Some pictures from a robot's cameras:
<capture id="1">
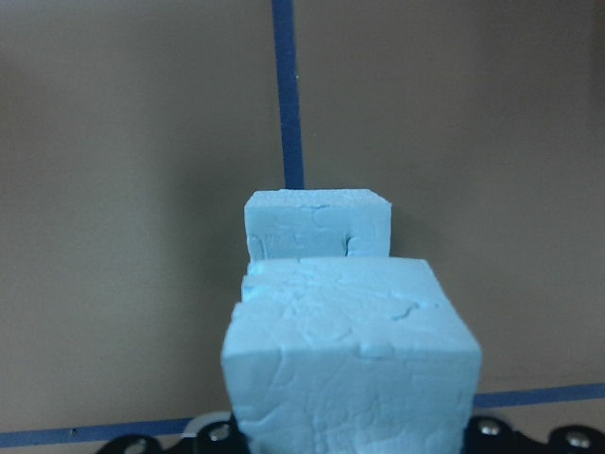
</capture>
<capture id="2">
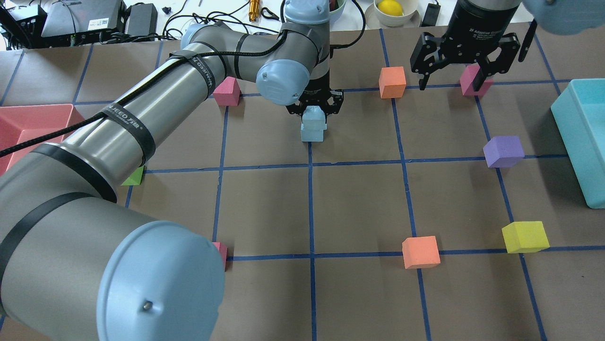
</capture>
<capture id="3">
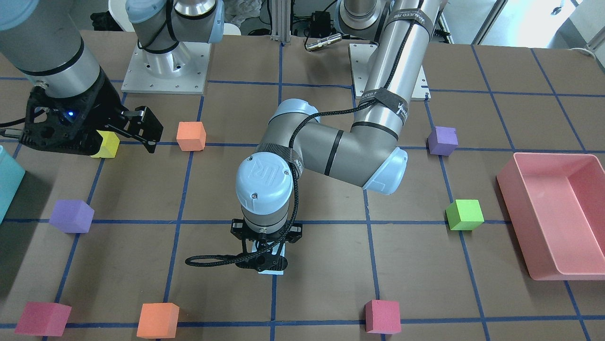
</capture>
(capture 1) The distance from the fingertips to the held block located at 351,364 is 61 mm.
